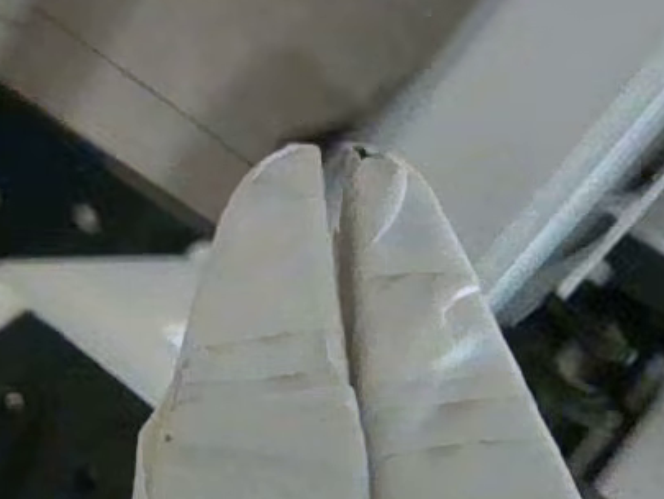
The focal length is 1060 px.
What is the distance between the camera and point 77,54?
1.314 metres

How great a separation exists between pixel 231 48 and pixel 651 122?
100.5cm

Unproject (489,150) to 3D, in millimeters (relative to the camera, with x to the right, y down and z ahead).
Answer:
(41, -27, 288)

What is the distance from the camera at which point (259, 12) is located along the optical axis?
1.230 m

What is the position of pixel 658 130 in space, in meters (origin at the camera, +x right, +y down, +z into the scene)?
(0.085, -0.032, 0.289)

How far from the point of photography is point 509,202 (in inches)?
11.31

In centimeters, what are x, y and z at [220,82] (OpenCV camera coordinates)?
(-13.6, -20.0, 125.9)

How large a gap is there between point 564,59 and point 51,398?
0.521 ft

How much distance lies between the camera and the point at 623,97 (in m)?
0.278

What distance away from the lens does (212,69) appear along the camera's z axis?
1.259m

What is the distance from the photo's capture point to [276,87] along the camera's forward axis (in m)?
1.234

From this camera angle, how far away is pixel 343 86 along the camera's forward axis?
1.206 metres

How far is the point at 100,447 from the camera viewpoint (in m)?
0.261

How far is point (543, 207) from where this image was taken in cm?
28.7
